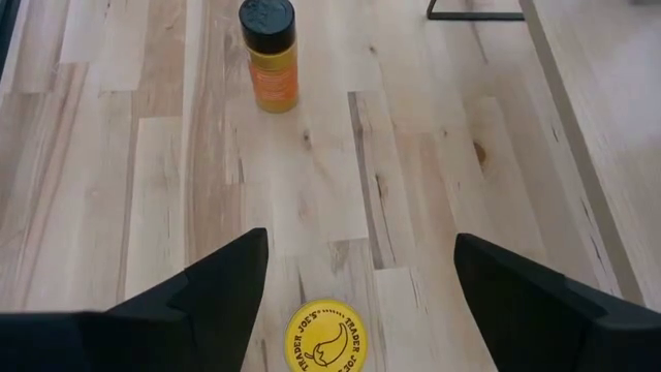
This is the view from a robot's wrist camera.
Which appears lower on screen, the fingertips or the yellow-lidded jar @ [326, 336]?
the yellow-lidded jar @ [326, 336]
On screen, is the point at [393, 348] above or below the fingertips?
below
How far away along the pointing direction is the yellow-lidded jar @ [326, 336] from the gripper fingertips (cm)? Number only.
5.4
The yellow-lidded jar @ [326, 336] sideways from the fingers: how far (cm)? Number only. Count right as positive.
-1.4
